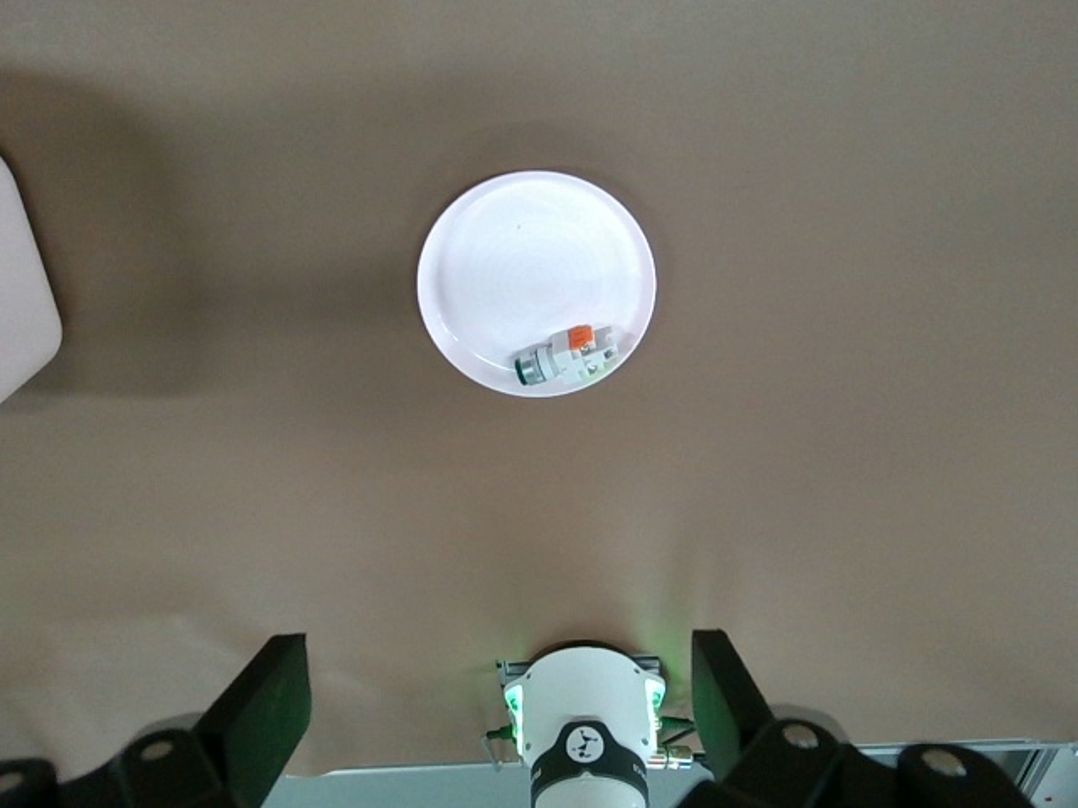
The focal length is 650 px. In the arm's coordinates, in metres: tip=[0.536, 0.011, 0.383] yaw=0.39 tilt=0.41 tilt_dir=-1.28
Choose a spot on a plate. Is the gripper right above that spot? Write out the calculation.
Plate: pixel (536, 253)
Spot straight below the gripper: (542, 230)
Error right in the picture ≈ -0.004 m
Error up in the picture ≈ -0.018 m
Picture right, in the arm's axes = (cos(yaw), sin(yaw)) = (cos(0.39), sin(0.39)) = (0.925, 0.380)
Picture up, in the arm's axes = (-sin(yaw), cos(yaw)) = (-0.380, 0.925)
Move = error right × picture right + error up × picture up = -0.004 × (0.925, 0.380) + (-0.018) × (-0.380, 0.925) = (0.003, -0.018) m
Goal = tip + move = (0.536, 0.011) + (0.003, -0.018) = (0.539, -0.007) m
Distance to move = √(0.003² + (-0.018)²) = 0.018 m
Lined up (within 0.02 m)? 0.018 < 0.02, so yes
